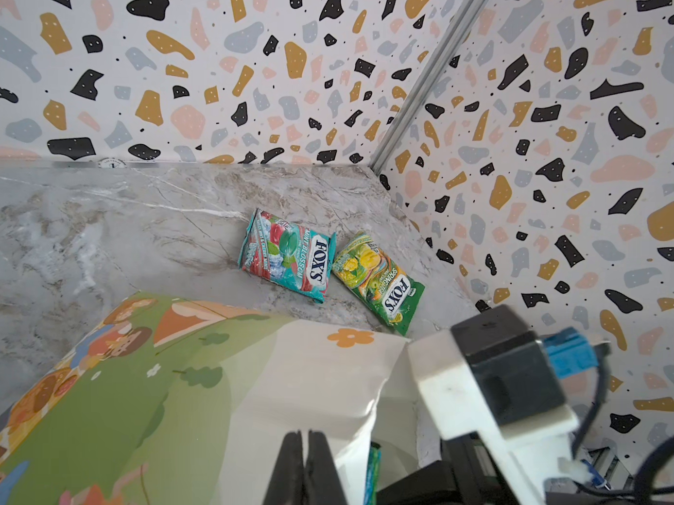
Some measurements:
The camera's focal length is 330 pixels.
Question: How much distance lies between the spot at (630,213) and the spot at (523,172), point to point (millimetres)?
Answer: My estimate is 175 millimetres.

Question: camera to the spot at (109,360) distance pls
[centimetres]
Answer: That's 19 centimetres.

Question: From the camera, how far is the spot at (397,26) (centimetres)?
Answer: Somewhere near 64 centimetres.

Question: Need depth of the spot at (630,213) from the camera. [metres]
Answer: 0.58 metres, roughly.

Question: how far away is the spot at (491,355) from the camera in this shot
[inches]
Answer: Close to 5 inches.

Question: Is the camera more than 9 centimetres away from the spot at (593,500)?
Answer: yes

